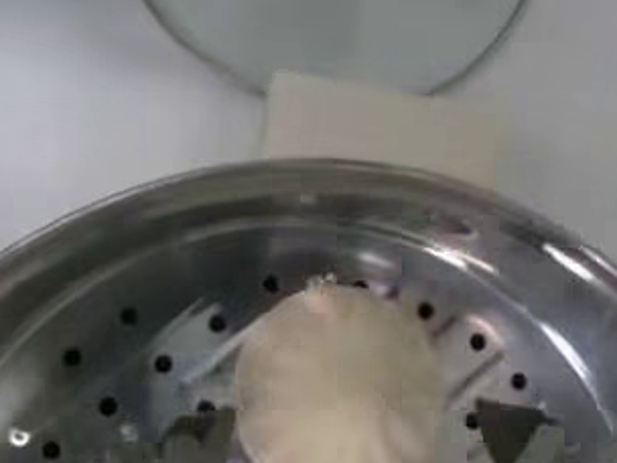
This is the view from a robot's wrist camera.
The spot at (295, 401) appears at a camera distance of 0.243 m.
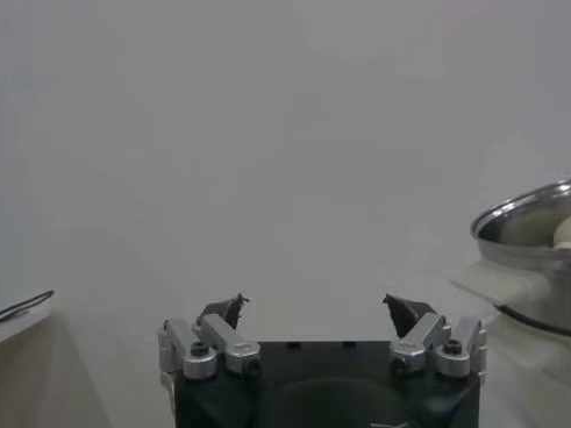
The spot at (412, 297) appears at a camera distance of 0.677 m.
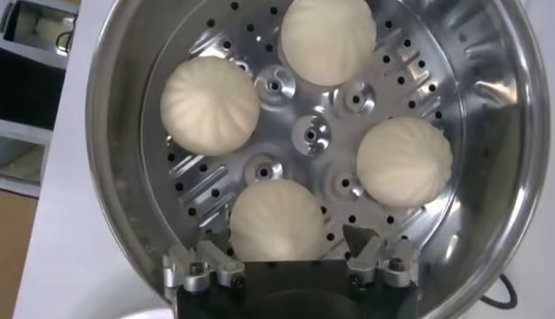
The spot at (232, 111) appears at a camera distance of 0.220 m.
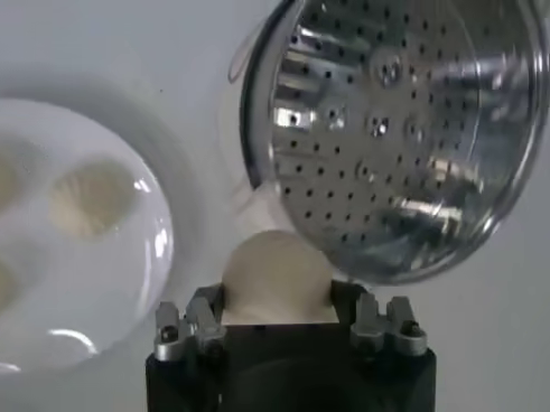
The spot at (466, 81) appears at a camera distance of 0.421 m.
